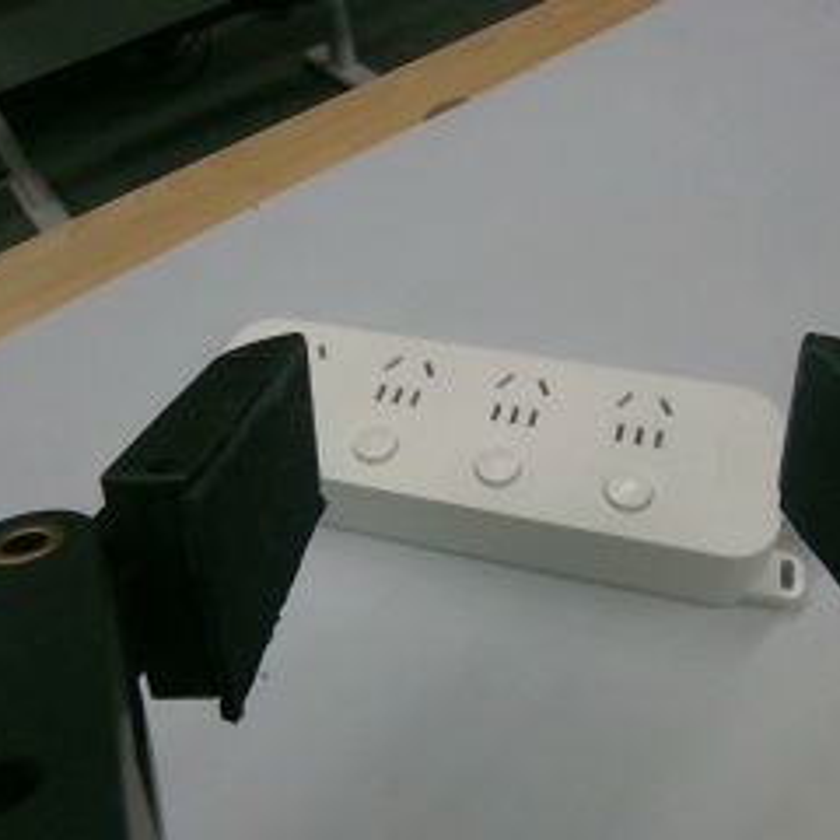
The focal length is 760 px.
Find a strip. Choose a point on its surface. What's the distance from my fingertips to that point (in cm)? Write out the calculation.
Where the fingertips would meet: at (566, 463), depth ≈ 11.2 cm
Strip: at (544, 474), depth ≈ 24.2 cm
Ahead = object depth - fingertip depth = 24.2 - 11.2 = 13.0 cm
Right of the fingertips ≈ 0.5 cm
Down from the fingertips ≈ 1.1 cm
Straight-line distance = √(ahead² + right² + down²) = √(13.0² + 0.5² + 1.1²) = 13.1 cm
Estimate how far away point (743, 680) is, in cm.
22.6
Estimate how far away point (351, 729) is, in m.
0.226
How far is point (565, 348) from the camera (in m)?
0.319
